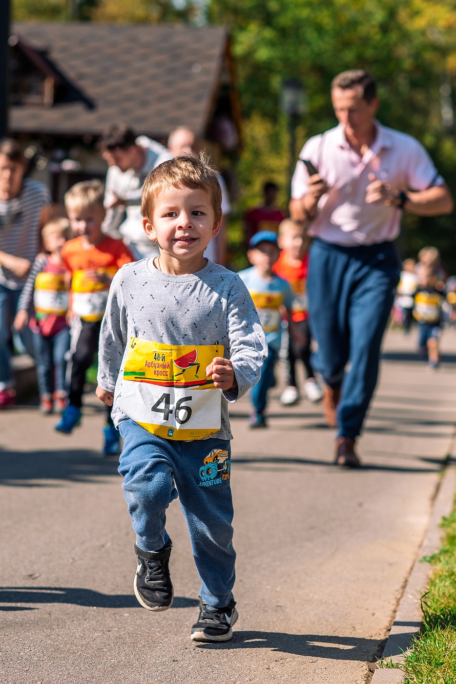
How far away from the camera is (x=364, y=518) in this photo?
10961mm

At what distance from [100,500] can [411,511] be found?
71.5 inches

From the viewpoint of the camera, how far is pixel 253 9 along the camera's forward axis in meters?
72.1

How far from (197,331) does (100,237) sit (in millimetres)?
7255

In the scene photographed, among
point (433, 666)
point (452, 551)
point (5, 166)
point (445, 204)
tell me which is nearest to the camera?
point (433, 666)

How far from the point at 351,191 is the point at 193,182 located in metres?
6.49

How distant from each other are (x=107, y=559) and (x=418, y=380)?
18.0 metres

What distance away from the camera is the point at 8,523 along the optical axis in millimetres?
10195

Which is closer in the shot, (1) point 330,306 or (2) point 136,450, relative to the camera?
(2) point 136,450

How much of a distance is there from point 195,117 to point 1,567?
3061 centimetres

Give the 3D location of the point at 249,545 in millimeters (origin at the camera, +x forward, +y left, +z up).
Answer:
(9766, -109, -1021)

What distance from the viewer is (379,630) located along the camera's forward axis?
754 cm

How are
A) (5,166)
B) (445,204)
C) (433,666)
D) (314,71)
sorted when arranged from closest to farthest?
(433,666), (445,204), (5,166), (314,71)

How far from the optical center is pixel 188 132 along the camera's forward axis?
606 inches

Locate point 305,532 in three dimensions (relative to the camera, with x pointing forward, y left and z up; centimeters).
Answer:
(1032, -41, -101)

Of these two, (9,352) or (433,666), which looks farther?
(9,352)

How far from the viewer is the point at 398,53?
3024 inches

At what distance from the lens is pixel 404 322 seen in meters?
46.1

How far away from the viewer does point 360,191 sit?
1294cm

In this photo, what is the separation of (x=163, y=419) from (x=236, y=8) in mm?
68263

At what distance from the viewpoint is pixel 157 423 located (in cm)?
666

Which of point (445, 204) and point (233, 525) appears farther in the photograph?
point (445, 204)

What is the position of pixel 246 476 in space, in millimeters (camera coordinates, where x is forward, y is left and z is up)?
(12883, -124, -889)
